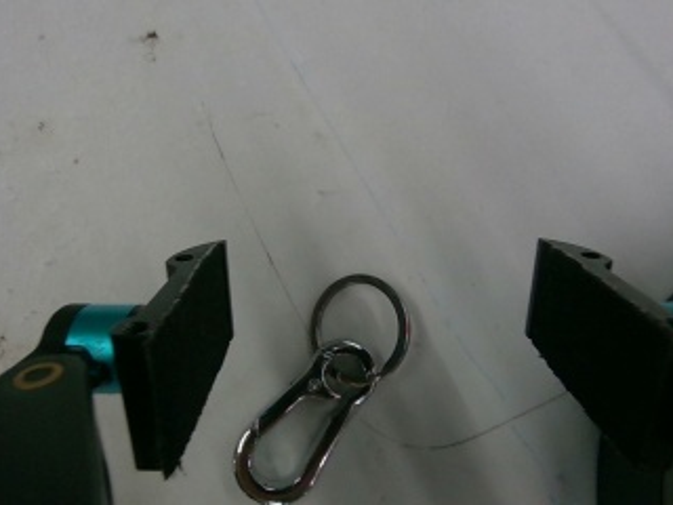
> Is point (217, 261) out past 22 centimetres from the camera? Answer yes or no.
No
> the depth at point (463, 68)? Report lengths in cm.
About 14.6 centimetres
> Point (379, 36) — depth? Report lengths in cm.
About 15.1 centimetres
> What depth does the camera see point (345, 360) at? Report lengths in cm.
About 12.5 centimetres
